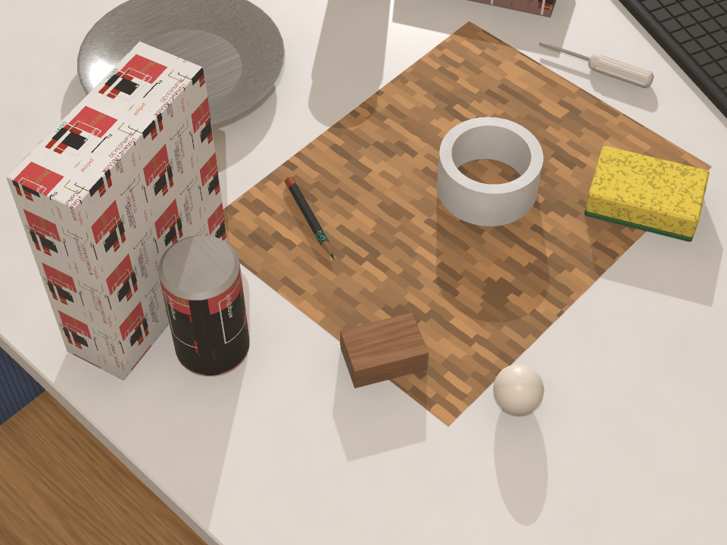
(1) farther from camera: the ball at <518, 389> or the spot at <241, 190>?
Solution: The spot at <241, 190> is more distant.
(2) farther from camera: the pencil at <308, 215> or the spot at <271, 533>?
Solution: The pencil at <308, 215> is more distant.
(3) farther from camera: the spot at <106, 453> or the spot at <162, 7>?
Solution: The spot at <106, 453> is more distant.
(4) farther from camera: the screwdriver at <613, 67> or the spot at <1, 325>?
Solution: The screwdriver at <613, 67> is more distant.
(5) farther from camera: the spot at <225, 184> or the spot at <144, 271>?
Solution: The spot at <225, 184> is more distant.
